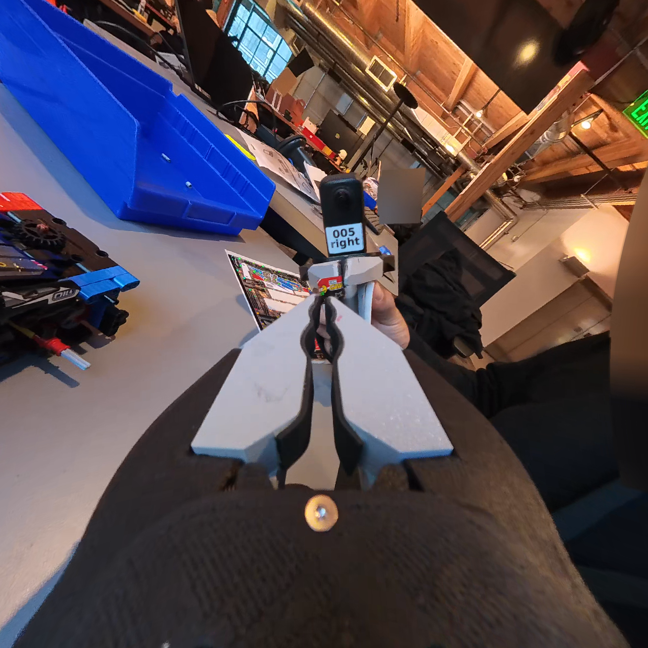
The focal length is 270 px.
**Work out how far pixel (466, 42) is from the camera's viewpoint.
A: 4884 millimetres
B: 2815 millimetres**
B

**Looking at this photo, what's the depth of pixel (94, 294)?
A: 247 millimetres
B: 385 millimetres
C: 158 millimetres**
C

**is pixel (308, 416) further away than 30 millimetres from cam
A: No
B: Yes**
B

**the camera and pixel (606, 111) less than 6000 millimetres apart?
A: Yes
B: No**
A

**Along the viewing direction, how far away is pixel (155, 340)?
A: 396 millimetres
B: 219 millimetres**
B

